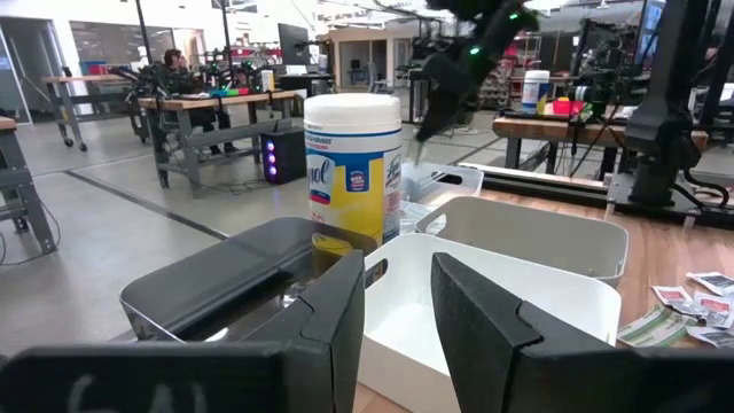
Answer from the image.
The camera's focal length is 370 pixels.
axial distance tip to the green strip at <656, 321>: 8.4 in
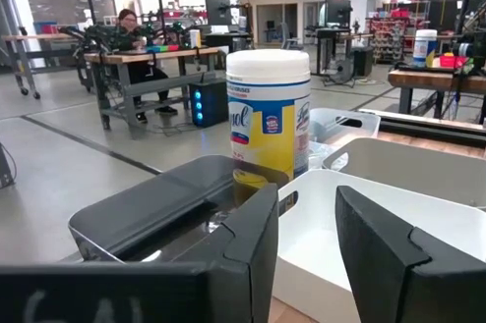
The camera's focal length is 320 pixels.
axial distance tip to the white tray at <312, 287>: 4.4 in
